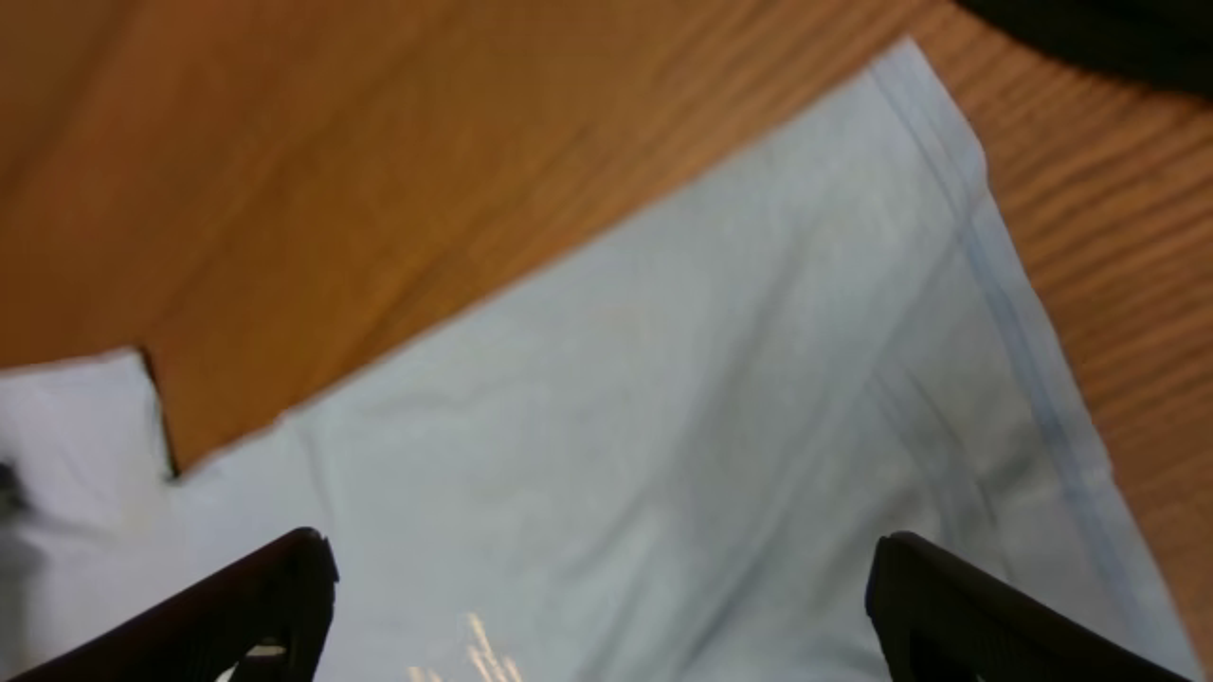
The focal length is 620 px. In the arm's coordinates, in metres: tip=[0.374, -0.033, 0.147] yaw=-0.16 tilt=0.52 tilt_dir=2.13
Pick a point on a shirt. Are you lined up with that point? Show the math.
Shirt: pixel (662, 436)
Going straight down, the gripper lands at: (741, 411)
Error right in the picture ≈ -0.031 m
Error up in the picture ≈ -0.013 m
Picture right, in the arm's axes = (cos(yaw), sin(yaw)) = (cos(-0.16), sin(-0.16)) = (0.987, -0.159)
Picture up, in the arm's axes = (-sin(yaw), cos(yaw)) = (0.159, 0.987)
Move = error right × picture right + error up × picture up = -0.031 × (0.987, -0.159) + (-0.013) × (0.159, 0.987) = (-0.033, -0.008) m
New position = tip + move = (0.374, -0.033) + (-0.033, -0.008) = (0.341, -0.041) m
Distance to move = √((-0.033)² + (-0.008)²) = 0.034 m
Lined up (within 0.02 m)? 0.034 ≥ 0.02, so no
